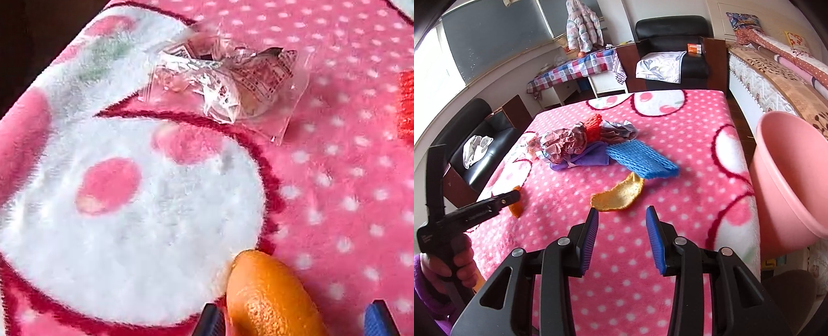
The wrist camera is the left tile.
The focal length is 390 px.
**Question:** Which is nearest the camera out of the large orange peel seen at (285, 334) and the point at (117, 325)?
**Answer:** The large orange peel seen at (285, 334)

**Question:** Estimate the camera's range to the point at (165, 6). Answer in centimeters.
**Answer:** Approx. 28.8 centimeters

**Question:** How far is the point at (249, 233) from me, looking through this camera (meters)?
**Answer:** Approx. 0.161 meters

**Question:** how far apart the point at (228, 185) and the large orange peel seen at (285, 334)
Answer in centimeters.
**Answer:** Approx. 7.7 centimeters

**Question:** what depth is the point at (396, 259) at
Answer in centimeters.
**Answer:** Approx. 14.9 centimeters

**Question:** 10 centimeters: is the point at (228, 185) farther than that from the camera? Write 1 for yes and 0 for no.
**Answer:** 1

